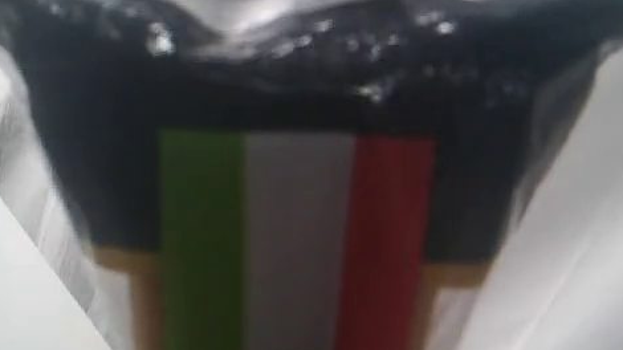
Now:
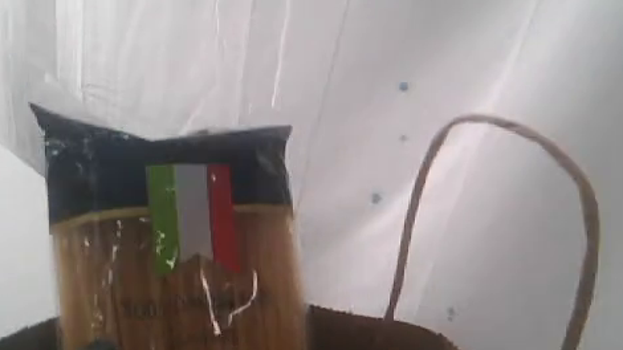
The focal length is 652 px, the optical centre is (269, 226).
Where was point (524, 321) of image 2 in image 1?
out of view
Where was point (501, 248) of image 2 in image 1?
out of view
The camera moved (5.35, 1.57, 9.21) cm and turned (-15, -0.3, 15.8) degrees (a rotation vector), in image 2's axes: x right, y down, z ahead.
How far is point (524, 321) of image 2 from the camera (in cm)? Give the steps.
In image 1: out of view, so can't triangulate
Depth ≈ 54.2 cm
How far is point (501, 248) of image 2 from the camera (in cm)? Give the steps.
In image 1: out of view, so can't triangulate
Depth ≈ 53.7 cm
